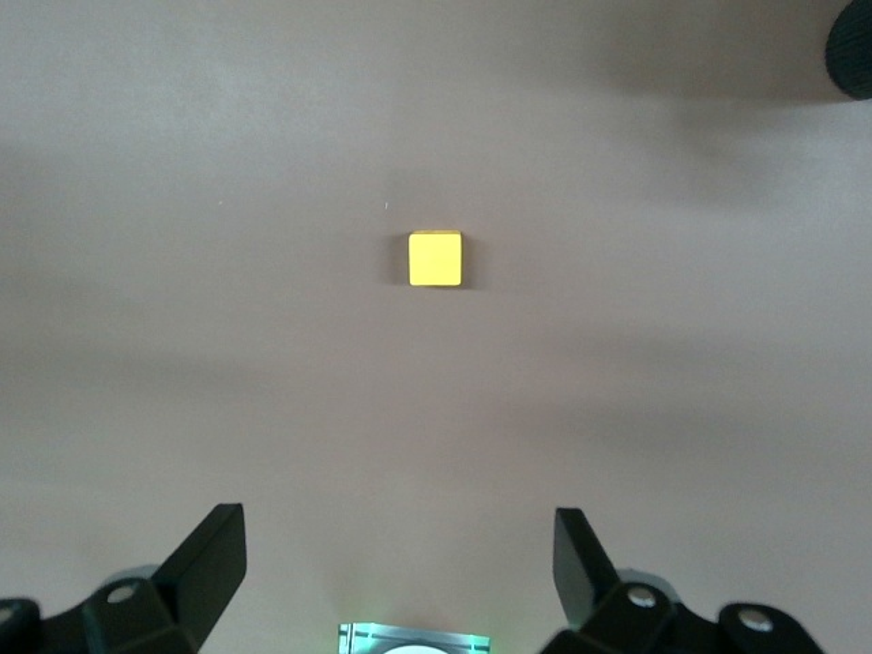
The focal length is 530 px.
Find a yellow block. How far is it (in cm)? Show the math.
Position in the image: (433, 251)
Opposite edges: (435, 230), (435, 285)
Size in the image = 285 - 230 = 55 px
True size ≈ 5.0 cm
Distance = focal length · true size / size in the image = 530 · 5.0 / 55 = 48.2 cm
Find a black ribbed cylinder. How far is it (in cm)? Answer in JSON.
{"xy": [849, 44], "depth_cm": 47.0}
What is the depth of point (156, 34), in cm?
50.9
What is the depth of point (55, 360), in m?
0.595
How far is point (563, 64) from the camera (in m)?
0.505
